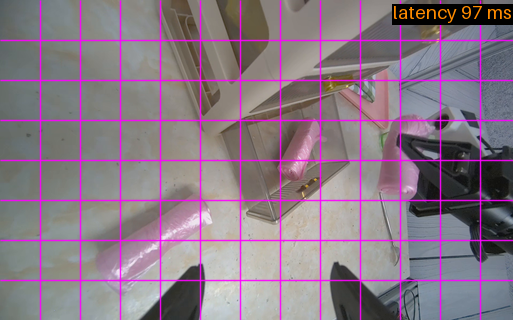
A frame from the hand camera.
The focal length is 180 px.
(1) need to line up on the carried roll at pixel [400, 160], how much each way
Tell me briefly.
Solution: Translate 15.7 cm to the right and 0.4 cm up.
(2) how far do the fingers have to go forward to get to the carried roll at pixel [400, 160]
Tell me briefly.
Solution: It's 12.5 cm.
